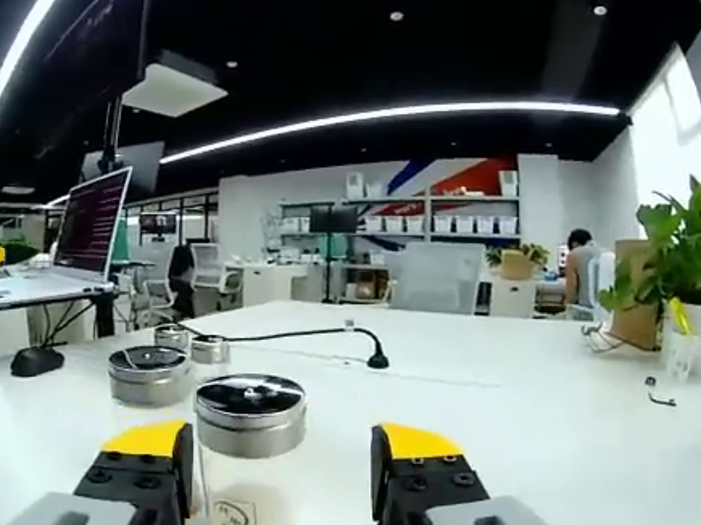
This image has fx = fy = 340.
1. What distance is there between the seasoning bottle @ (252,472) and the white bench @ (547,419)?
0.4 m
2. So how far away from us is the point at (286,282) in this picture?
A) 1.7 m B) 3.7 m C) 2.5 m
B
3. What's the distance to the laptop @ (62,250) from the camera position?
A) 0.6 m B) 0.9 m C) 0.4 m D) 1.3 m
A
